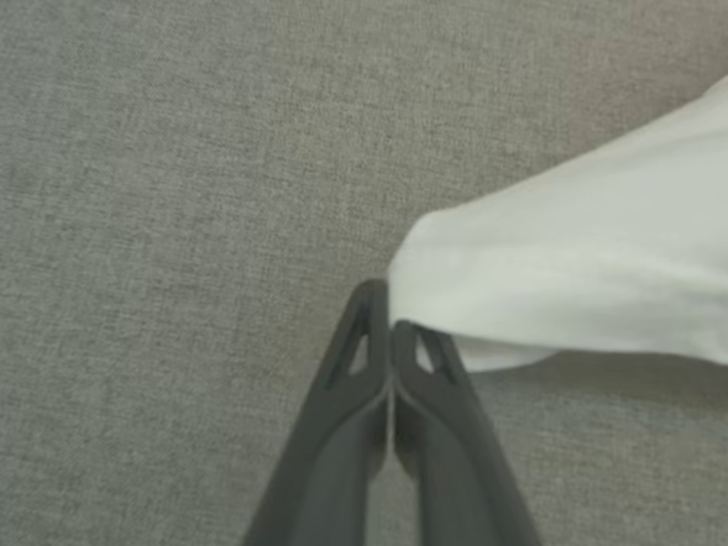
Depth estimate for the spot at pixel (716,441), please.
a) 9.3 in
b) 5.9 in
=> b
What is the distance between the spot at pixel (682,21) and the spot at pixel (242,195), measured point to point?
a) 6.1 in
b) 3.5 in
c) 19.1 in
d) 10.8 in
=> a
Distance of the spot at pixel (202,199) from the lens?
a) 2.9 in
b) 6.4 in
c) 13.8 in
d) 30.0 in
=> b
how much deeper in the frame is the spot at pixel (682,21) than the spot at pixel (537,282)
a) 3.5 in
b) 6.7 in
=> a
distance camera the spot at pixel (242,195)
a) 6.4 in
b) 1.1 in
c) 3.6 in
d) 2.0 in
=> a
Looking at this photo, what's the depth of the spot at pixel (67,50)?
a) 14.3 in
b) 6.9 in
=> b
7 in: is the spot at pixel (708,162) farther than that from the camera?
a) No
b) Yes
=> a
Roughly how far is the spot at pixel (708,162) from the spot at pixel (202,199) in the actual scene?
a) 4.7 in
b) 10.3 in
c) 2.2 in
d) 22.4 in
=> a
